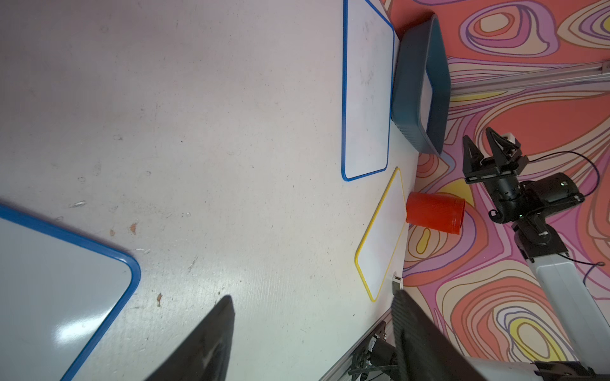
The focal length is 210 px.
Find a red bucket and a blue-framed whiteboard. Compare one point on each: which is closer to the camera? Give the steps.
Red bucket: at (435, 210), depth ≈ 66.3 cm
Blue-framed whiteboard: at (68, 281), depth ≈ 13.9 cm
Compare the depths: 13.9 < 66.3
Closer: blue-framed whiteboard
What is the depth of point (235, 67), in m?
0.210
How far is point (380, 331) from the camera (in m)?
0.624
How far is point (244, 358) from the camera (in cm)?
25.9
